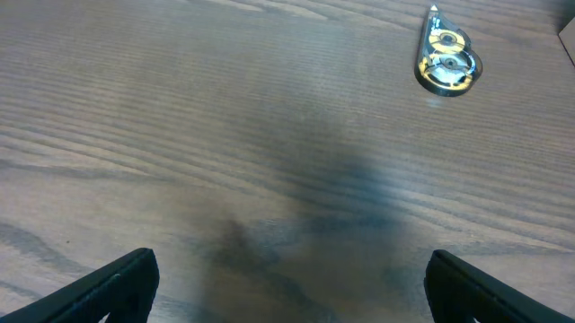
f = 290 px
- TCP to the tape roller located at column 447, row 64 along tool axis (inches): 6.5
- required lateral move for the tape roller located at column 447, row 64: right
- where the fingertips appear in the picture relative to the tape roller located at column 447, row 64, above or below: below
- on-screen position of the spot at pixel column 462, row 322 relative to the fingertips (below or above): below
